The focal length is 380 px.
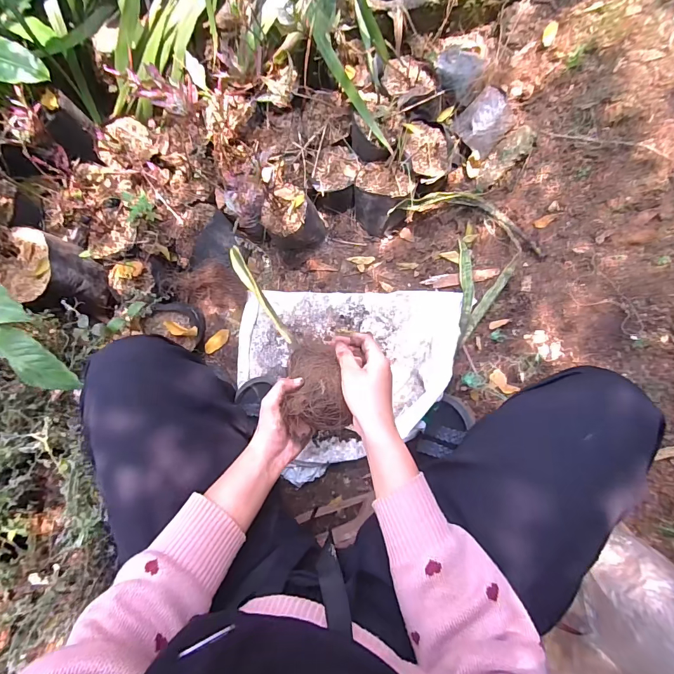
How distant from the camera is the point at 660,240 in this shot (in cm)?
67.2

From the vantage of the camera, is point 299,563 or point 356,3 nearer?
point 299,563

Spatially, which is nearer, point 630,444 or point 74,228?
point 630,444

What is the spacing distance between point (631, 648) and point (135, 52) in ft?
4.218

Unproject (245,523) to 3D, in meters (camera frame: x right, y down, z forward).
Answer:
(-0.097, 0.198, 0.402)

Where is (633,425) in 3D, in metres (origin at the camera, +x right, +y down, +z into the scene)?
(0.282, 0.084, 0.359)

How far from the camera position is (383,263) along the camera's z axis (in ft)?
2.787

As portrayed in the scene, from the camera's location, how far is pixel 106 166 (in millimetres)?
818

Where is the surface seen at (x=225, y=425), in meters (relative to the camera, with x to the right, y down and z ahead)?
(-0.132, 0.105, 0.450)

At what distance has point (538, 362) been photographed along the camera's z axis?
0.730m

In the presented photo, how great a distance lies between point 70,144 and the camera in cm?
81.6

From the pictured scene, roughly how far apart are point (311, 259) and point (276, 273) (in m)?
0.087

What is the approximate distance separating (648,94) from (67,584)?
1.211 meters

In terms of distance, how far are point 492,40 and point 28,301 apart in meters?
1.033

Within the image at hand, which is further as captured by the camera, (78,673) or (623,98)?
(623,98)

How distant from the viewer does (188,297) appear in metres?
0.862

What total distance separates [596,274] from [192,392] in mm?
749

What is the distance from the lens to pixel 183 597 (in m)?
0.331

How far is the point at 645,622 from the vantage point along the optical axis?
52.0 cm

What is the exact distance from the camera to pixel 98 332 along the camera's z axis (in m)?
0.571

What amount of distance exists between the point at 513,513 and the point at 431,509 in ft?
0.256

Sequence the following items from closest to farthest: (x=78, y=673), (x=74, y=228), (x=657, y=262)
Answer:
(x=78, y=673) < (x=657, y=262) < (x=74, y=228)

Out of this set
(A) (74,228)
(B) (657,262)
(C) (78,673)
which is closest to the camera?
(C) (78,673)
